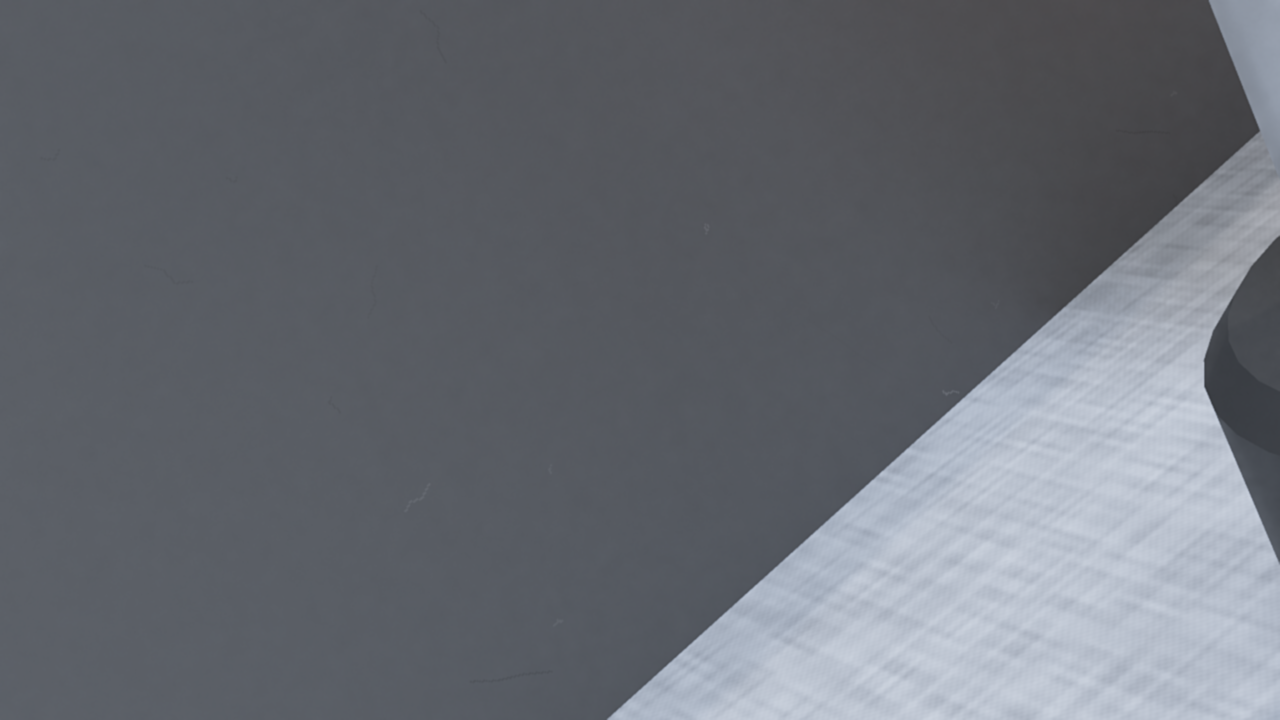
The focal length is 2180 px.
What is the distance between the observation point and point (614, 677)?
0.286 meters

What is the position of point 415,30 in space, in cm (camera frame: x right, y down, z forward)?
(-2.7, -4.0, 26.6)

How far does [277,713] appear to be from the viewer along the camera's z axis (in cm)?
25.8

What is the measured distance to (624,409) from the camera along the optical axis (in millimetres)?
285

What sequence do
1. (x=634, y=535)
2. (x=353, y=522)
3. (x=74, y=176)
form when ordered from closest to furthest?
(x=74, y=176)
(x=353, y=522)
(x=634, y=535)

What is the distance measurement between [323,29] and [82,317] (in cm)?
4.5

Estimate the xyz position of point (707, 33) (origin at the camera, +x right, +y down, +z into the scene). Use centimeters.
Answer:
(0.9, -4.4, 29.1)

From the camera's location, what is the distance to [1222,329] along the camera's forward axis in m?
0.224

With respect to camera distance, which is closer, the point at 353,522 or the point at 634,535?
the point at 353,522

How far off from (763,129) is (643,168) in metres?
0.021

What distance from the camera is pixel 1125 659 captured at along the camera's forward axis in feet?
0.797

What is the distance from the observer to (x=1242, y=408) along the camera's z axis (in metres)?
0.211

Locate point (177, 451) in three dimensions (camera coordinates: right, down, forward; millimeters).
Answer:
(-53, 11, 250)

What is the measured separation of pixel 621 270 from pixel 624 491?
0.029m

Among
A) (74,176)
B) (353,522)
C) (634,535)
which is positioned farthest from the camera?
(634,535)

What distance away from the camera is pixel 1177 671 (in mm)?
236

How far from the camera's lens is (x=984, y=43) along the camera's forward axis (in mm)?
320

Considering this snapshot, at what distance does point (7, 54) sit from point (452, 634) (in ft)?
0.290

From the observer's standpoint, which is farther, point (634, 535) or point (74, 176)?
point (634, 535)

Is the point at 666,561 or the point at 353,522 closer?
the point at 353,522

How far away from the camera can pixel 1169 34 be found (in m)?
0.343

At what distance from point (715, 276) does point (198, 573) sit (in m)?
0.082

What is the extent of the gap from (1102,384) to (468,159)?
9.6 centimetres
